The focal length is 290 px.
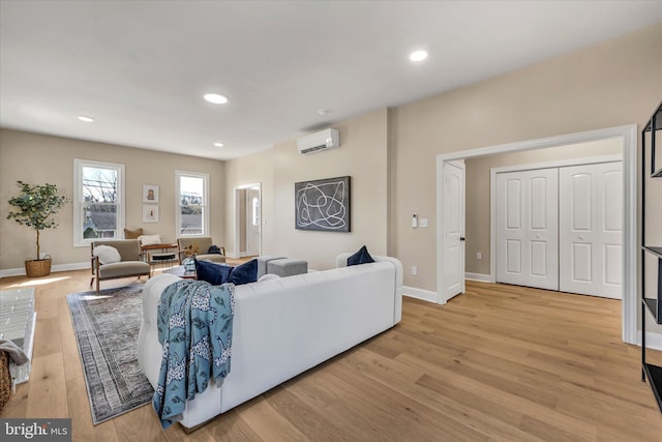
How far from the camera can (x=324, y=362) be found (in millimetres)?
2268

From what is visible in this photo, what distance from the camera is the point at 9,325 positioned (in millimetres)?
2393

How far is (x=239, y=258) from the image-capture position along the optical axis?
7.85 meters

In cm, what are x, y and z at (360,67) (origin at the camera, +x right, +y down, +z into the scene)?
(31, -160, 303)

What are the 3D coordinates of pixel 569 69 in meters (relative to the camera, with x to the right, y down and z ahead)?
(2.32, -1.47, 2.81)

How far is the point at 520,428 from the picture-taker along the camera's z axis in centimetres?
158

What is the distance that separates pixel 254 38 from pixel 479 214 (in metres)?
4.40

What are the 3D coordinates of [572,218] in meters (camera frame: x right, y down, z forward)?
(3.55, -0.03, 4.25)

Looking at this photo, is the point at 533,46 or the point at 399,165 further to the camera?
the point at 399,165

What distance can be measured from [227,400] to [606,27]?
13.1 ft

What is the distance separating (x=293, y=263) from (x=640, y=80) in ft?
13.5

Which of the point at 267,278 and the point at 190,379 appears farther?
the point at 267,278

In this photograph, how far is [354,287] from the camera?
2.40 metres

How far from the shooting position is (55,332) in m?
2.82

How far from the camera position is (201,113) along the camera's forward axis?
14.2 ft

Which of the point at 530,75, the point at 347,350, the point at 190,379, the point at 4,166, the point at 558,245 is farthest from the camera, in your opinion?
the point at 4,166

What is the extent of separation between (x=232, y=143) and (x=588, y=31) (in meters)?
5.64

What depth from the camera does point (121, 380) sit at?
2014 millimetres

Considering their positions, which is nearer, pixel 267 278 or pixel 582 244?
pixel 267 278

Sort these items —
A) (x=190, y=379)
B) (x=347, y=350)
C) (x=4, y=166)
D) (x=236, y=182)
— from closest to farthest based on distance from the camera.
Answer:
(x=190, y=379), (x=347, y=350), (x=4, y=166), (x=236, y=182)

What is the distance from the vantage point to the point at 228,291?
62.4 inches

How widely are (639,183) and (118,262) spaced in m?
6.35

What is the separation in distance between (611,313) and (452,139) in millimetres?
2731
